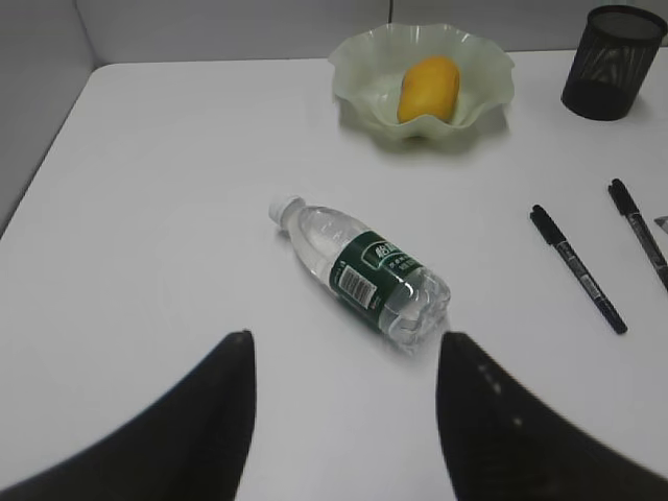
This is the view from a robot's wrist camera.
Query: Estimate the distance from the camera to the bottle at (360, 266).
Result: Around 38.6 centimetres
Query: Compute the norm of the vector from the plate at (356, 63) to the bottle at (360, 266).
Result: Around 32.8 centimetres
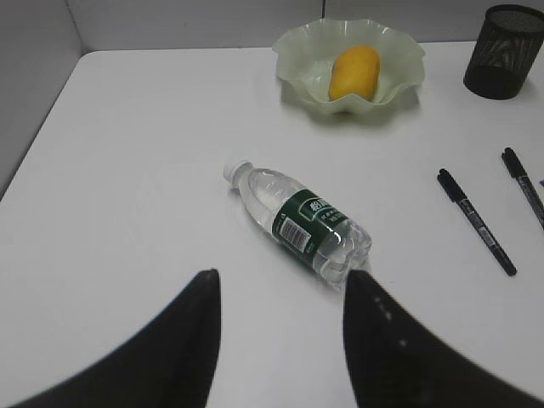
Query: Estimate the distance from the camera to the bottle at (297, 219).
Result: Around 38.3 centimetres
Query: Compute the norm of the vector from the bottle at (297, 219) to the point at (91, 93).
Result: Around 40.0 centimetres
